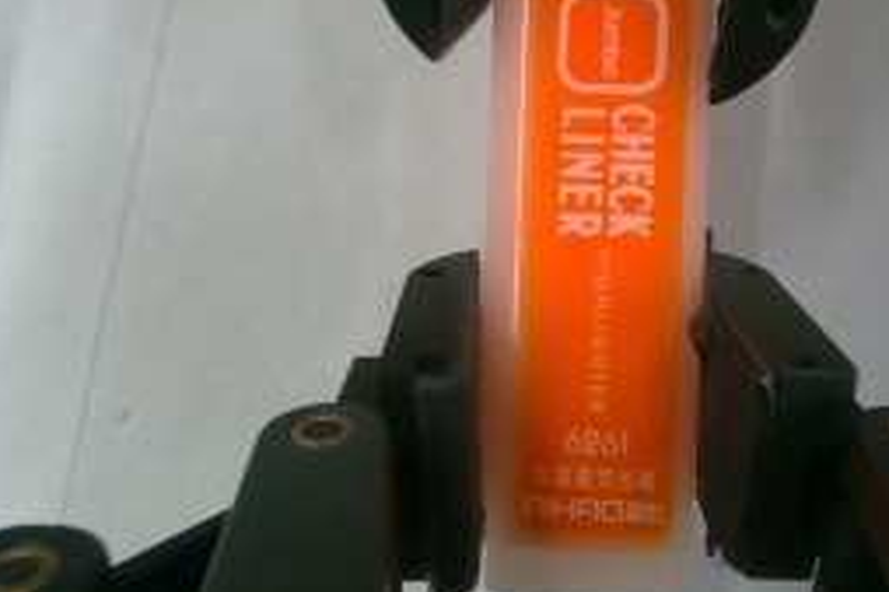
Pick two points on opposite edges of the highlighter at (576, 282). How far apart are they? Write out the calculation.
Actual size ≈ 2.3 cm
Edge pixels: (480, 279), (700, 287)
Apparent size = √((700 - 480)² + (287 - 279)²) = 220 px
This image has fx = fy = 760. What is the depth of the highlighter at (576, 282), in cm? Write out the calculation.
Distance from the camera = focal length × actual size / apparent size = 760 × 2.3 / 220 = 7.9 cm
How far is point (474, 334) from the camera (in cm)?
7.6
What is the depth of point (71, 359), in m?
0.141
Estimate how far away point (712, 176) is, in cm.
13.1
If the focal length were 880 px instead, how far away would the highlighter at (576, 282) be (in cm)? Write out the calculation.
Distance from the camera = focal length × actual size / apparent size = 880 × 2.3 / 220 = 9.2 cm
